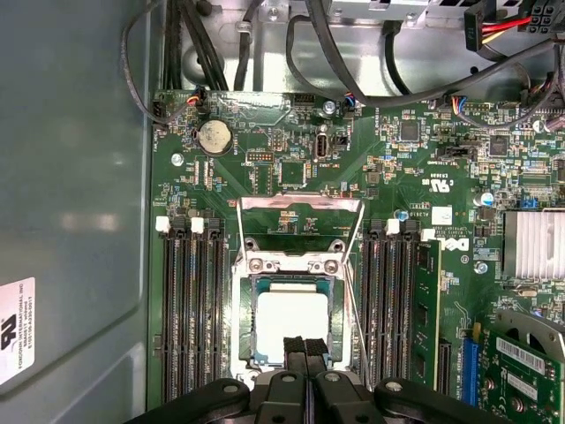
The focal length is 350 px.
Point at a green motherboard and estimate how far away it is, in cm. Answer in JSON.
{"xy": [430, 183], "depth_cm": 22.3}
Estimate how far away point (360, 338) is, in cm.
22.0
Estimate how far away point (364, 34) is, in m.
0.234
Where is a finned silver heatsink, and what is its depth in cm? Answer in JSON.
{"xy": [534, 234], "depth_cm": 21.4}
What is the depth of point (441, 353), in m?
0.214
